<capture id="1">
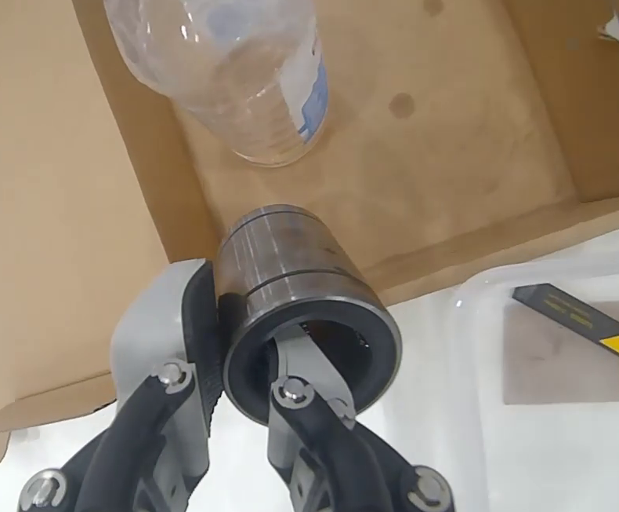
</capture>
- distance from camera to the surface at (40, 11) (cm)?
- ~19.3cm
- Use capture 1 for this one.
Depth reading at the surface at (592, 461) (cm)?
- ~23.6cm
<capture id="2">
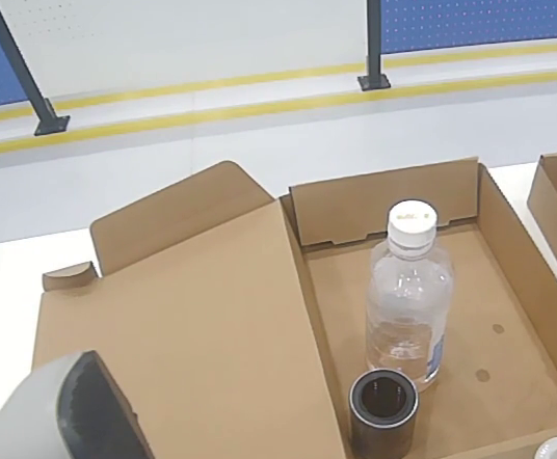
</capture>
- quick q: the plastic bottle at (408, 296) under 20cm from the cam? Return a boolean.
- false
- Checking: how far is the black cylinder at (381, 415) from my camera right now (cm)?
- ~35.9cm
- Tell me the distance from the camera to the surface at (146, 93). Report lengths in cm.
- ~261.9cm
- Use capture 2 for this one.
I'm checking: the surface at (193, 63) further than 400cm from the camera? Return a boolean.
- false
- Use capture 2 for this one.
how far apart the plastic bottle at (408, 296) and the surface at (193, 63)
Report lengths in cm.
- ~236.3cm
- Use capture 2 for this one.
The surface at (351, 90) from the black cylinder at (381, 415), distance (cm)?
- ~227.9cm
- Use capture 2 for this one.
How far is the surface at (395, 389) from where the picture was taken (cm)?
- ~34.9cm
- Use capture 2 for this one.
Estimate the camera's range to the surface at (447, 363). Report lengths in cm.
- ~42.9cm
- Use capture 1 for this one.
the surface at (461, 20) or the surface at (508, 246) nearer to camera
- the surface at (508, 246)
